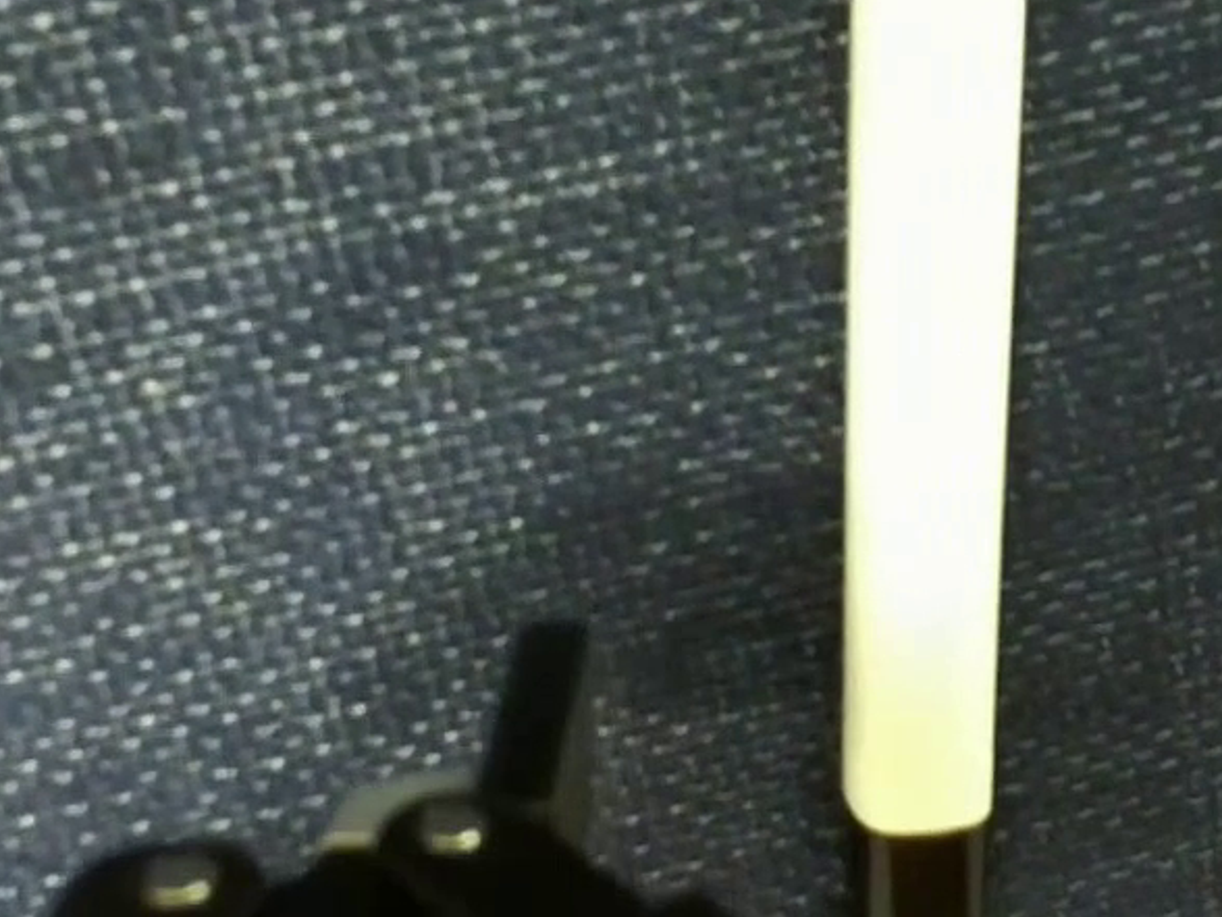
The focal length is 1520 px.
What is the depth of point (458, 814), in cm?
11.6
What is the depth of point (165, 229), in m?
0.164
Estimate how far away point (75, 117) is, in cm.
15.9
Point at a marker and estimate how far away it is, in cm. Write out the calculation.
Position in the image: (932, 381)
Endpoints: (844, 460), (1006, 465)
Size in pixels = √((1006 − 844)² + (465 − 460)²) = 162 px
Actual size ≈ 1.9 cm
Distance = focal length × actual size / size in pixels = 1520 × 1.9 / 162 = 17.8 cm
